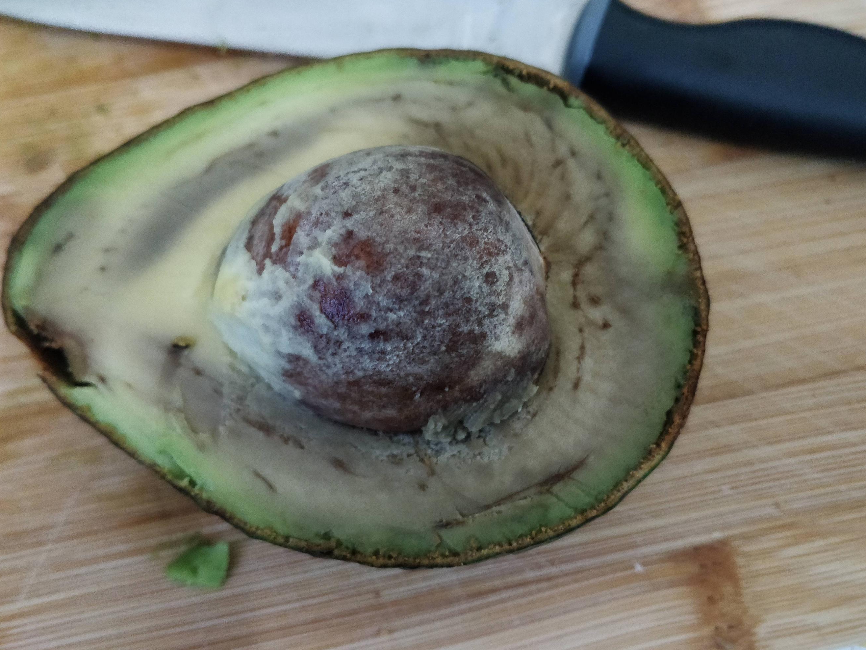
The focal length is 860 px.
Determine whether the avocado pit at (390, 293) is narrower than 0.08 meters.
Yes

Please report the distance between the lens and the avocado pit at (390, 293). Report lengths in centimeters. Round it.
12 centimeters

